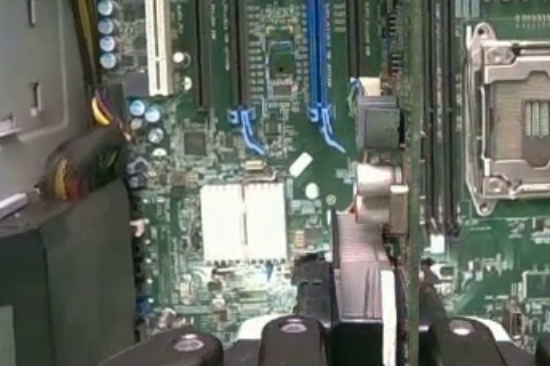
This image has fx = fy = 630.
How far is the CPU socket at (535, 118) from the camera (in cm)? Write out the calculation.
Real span: about 8.3 cm
Edges: (535, 41), (537, 198)
Span in pixels = sqrt((537 - 535)^2 + (198 - 41)^2) = 157 px
Distance = focal length * real span / span in pixels = 630 * 8.3 / 157 = 33.3 cm
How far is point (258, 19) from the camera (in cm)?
33.0
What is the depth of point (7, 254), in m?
0.212
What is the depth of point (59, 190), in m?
0.266
